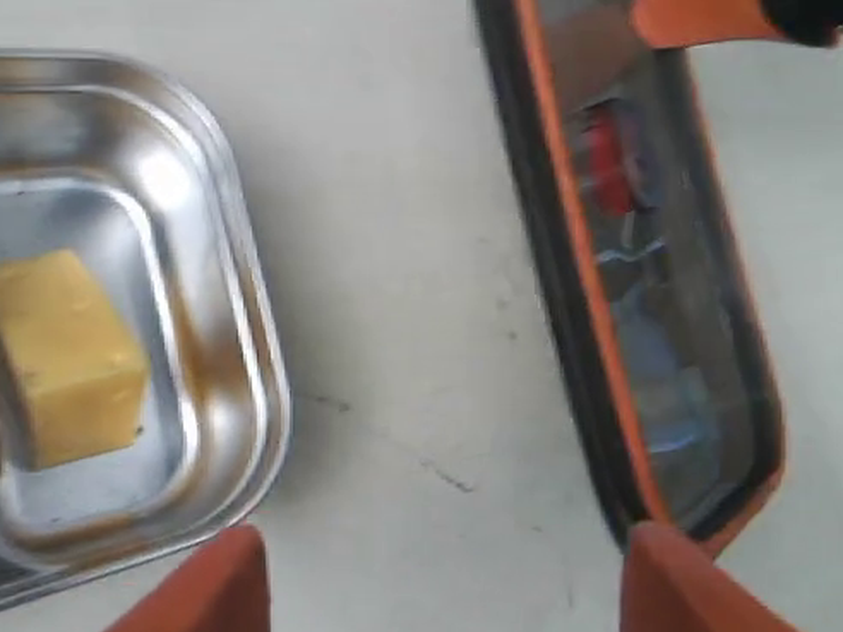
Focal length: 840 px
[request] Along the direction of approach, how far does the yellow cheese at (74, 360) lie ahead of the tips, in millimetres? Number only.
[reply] 141
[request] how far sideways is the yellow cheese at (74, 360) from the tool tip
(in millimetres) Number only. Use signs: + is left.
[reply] +111
